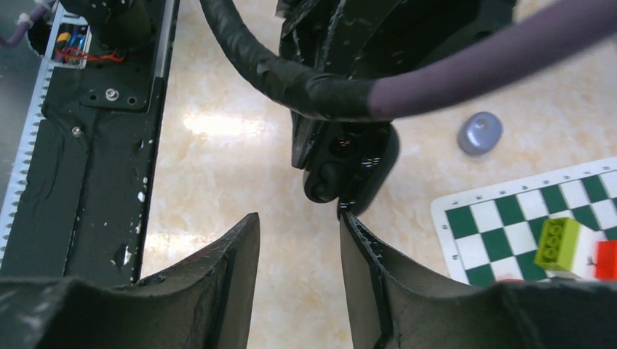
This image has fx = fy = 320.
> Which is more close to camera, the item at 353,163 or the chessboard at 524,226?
item at 353,163
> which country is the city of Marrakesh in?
Marrakesh is in Morocco.
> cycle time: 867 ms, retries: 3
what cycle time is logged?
The logged cycle time is 867 ms.
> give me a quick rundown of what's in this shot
A gripper's two dark fingers point over a light wooden table with a black robot arm and its cable overhead, a green and white checkered board and some coloured blocks on the right, and a black rail on the left.
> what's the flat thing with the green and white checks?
a checkered board
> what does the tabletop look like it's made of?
It looks like light-coloured wood.
